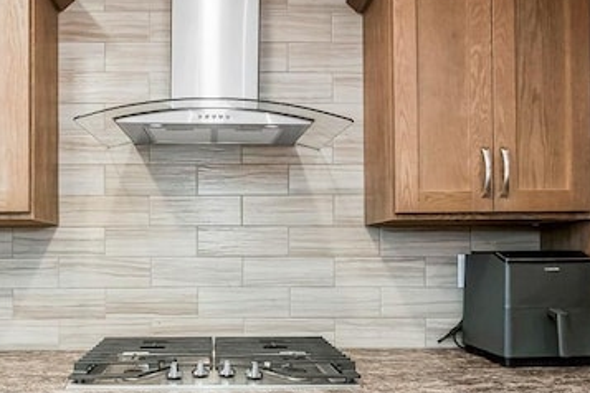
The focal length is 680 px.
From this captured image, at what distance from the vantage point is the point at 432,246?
8.17ft

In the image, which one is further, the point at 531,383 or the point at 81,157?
the point at 81,157

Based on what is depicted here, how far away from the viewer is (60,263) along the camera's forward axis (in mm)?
2302

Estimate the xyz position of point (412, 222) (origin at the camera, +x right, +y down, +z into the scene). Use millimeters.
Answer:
(364, 84, 2202)

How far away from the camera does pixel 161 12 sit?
2.42m

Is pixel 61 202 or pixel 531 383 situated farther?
pixel 61 202

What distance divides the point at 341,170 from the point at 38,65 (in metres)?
1.08

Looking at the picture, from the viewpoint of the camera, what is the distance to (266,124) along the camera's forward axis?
2019 mm

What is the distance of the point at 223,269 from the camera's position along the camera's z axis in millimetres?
2380

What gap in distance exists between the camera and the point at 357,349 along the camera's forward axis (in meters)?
2.40

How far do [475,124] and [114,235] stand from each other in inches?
48.5

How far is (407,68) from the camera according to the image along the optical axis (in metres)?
2.15

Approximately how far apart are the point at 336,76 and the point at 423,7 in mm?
423

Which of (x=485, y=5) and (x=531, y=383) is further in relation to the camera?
(x=485, y=5)

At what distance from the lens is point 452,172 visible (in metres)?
2.14

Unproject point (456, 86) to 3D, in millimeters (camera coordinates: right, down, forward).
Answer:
(481, -327, 2163)

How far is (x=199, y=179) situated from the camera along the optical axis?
2.38 m

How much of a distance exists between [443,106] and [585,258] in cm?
62

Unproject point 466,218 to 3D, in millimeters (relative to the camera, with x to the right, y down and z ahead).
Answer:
(523, 73, 2177)

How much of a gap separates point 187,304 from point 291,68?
91 cm

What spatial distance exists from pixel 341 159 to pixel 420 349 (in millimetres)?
725
